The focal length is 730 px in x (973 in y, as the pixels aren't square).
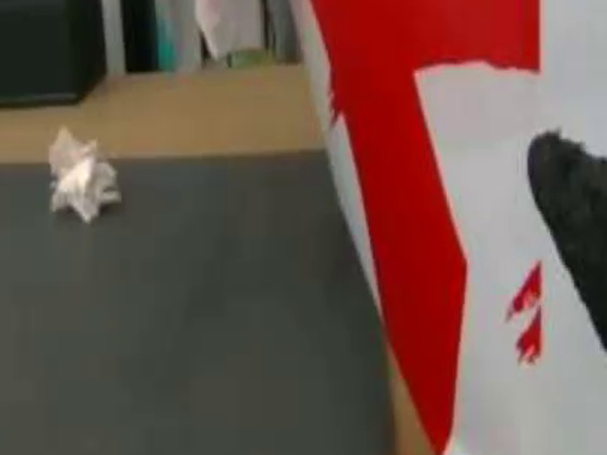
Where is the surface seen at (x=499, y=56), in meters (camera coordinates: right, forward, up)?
(0.054, 0.218, 0.036)

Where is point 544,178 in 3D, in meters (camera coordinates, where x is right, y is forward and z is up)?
(0.037, 0.124, 0.006)

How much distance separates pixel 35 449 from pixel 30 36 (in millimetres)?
504

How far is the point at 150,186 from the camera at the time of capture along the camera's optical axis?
56.6cm

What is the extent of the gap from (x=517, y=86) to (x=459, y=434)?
0.318 ft

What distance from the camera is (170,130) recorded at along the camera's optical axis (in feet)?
2.227

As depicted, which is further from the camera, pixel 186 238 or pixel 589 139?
pixel 186 238

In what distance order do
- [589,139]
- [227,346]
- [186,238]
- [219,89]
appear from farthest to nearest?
[219,89]
[186,238]
[227,346]
[589,139]

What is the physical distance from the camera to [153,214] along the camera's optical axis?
52.4cm

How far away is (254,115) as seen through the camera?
71.1cm

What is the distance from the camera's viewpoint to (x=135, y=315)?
0.416 m

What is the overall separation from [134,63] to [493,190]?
852 mm

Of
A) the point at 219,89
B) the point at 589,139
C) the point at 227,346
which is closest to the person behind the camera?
the point at 589,139

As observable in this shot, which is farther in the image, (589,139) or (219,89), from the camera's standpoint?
(219,89)

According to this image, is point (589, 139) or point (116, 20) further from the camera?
point (116, 20)

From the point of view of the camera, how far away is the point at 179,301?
42.7 cm

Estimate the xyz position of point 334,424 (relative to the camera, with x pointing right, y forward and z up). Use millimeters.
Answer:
(12, 341, -66)

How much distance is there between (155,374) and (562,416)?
0.201 m

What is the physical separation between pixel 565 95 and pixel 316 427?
0.557ft

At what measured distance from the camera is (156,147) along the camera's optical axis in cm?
64.8

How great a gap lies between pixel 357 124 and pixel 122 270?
0.769ft

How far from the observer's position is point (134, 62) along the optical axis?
3.321 feet

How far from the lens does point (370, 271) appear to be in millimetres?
304
